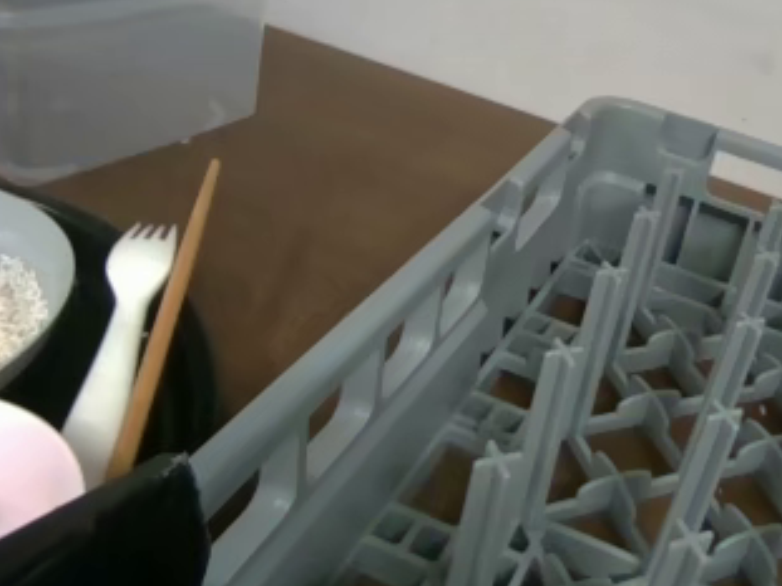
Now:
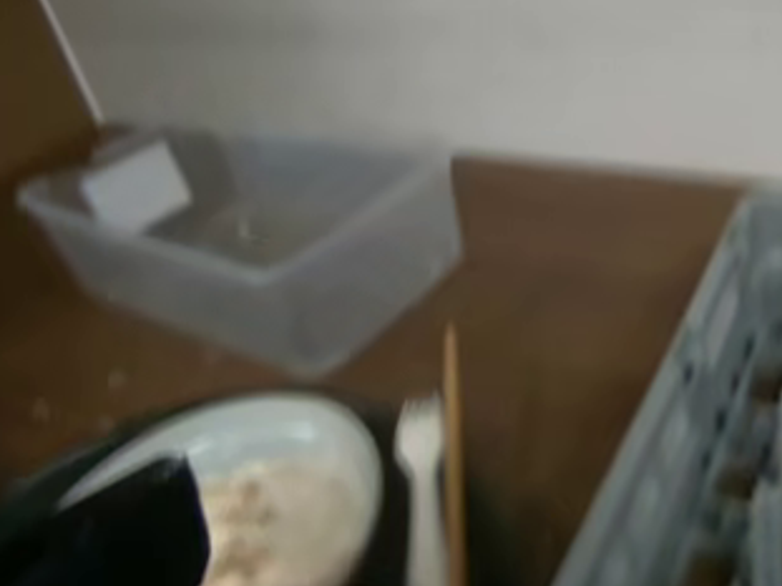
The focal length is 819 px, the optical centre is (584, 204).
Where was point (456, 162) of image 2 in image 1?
[272, 30]
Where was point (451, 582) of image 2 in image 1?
[128, 418]
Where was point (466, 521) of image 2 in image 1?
[170, 363]
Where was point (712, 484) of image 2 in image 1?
[486, 378]
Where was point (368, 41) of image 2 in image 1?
out of view
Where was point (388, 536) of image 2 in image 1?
[58, 360]
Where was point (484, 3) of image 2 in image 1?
out of view
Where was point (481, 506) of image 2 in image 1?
[195, 355]
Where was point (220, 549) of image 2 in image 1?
out of view
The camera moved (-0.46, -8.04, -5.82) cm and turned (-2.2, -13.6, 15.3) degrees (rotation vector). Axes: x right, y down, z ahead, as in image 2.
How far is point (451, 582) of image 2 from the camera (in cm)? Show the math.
Match in image 1: (128, 418)
Lens distortion: small
Corrected for the turn = (128, 418) rotated by (2.2, 13.6, -15.3) degrees = (417, 446)
Shift in y = 446 − 582 = -136 px
Pixels from centre = 446 − 204 = 242 px
Depth = (focal length × move down − pixels from centre × move ahead) ÷ shift = (819 × (-8.04) − 242 × (-5.82)) ÷ (-136) = (-6584.76 − (-1408.44)) ÷ (-136) = -5176.32 ÷ (-136) = 38.1 cm
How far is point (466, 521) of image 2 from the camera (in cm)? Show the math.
Match in image 1: (170, 363)
Lens distortion: small
Corrected for the turn = (170, 363) rotated by (2.2, 13.6, -15.3) degrees = (438, 390)
Shift in y = 390 − 521 = -131 px
Pixels from centre = 390 − 204 = 186 px
Depth = (focal length × move down − pixels from centre × move ahead) ÷ shift = (819 × (-8.04) − 186 × (-5.82)) ÷ (-131) = (-6584.76 − (-1082.52)) ÷ (-131) = -5502.24 ÷ (-131) = 42.0 cm
